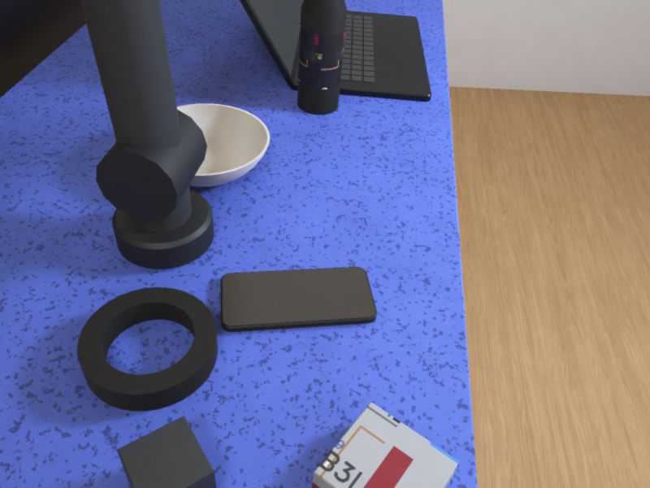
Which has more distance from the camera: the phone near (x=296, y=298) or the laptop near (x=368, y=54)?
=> The laptop.
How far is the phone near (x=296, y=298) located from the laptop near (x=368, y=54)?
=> 553 millimeters.
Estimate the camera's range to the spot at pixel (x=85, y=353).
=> 460 millimeters.
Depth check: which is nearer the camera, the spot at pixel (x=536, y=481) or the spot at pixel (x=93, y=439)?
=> The spot at pixel (x=93, y=439).
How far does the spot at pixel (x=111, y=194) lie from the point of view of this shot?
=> 517 millimeters.
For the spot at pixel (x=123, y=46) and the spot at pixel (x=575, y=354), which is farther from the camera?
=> The spot at pixel (x=575, y=354).
